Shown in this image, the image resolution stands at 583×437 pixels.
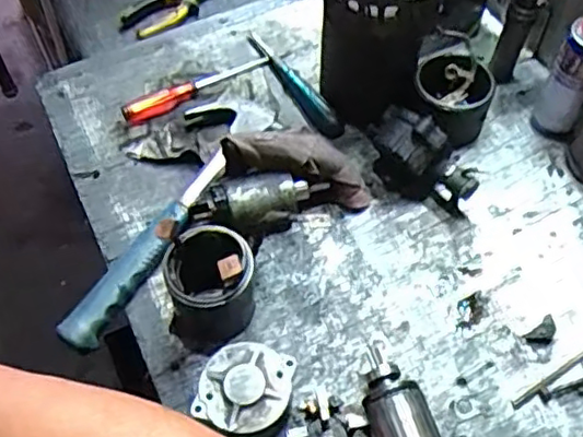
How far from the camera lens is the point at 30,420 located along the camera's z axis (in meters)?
0.33

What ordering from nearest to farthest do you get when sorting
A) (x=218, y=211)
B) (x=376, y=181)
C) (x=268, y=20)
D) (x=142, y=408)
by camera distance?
(x=142, y=408)
(x=218, y=211)
(x=376, y=181)
(x=268, y=20)

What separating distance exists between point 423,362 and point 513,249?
161mm

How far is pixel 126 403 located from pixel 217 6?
0.70 m

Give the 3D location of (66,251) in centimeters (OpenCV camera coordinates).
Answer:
(-61.9, 9.1, 184.5)

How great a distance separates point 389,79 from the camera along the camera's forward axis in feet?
2.42

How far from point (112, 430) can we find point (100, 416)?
0.034 ft

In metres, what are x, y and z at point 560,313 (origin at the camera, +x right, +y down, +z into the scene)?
(0.262, 0.092, 0.668)

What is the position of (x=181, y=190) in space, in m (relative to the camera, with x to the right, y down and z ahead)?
(-0.119, -0.030, 0.723)

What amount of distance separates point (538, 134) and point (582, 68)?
11.1cm

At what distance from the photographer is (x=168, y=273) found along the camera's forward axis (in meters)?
0.60

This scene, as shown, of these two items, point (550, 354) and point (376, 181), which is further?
point (376, 181)

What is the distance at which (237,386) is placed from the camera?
22.84 inches

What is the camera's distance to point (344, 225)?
71.8cm

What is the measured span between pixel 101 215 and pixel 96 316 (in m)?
0.13

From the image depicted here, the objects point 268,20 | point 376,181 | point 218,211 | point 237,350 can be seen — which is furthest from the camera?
point 268,20

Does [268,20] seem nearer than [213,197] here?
No

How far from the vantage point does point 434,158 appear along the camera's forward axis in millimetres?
688

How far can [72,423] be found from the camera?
33.0cm

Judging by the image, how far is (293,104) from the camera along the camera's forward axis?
80.1 cm

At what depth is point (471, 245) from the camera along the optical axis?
2.320ft

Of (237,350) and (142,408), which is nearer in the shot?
(142,408)

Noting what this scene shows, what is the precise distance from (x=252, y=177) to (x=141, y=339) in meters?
0.19
